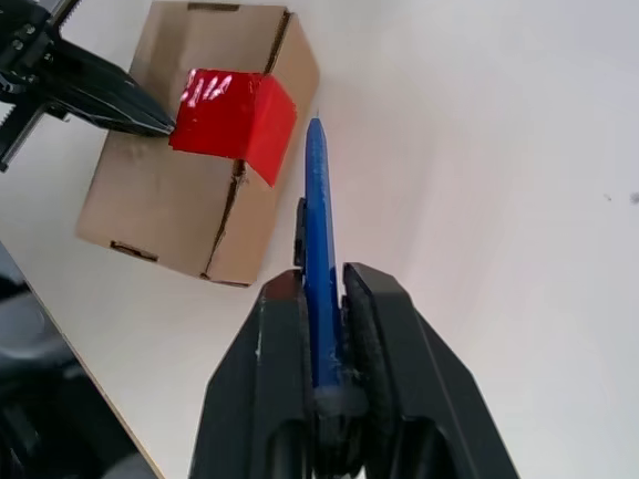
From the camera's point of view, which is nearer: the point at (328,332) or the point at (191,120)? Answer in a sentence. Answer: Depth-wise, of the point at (328,332) and the point at (191,120), the nearer is the point at (328,332).
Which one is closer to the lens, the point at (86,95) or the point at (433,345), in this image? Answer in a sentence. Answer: From the camera's viewpoint, the closer of the point at (86,95) and the point at (433,345) is the point at (433,345).
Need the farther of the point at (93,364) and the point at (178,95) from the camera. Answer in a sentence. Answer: Ranking the point at (93,364) and the point at (178,95) by depth, the farther comes out as the point at (93,364).
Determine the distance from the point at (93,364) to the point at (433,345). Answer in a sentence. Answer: The vector from the point at (93,364) to the point at (433,345) has a length of 286 mm.
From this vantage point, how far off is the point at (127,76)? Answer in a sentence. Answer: The scene depth at the point at (127,76) is 221 mm.
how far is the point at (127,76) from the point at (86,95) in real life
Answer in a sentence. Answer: The distance of the point at (86,95) from the point at (127,76) is about 23 mm.
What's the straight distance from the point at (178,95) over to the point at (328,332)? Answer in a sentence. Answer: Between the point at (178,95) and the point at (328,332), the distance is 205 mm.
